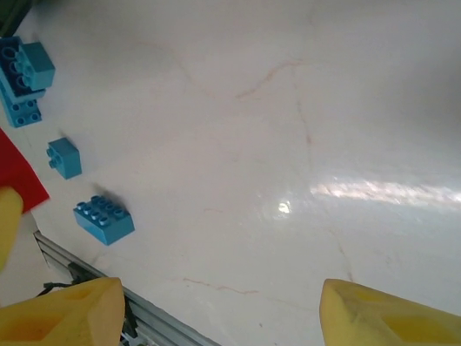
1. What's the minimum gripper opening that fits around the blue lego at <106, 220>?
3.7cm
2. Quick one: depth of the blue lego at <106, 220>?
32.0cm
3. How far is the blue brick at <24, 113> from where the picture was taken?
39.2cm
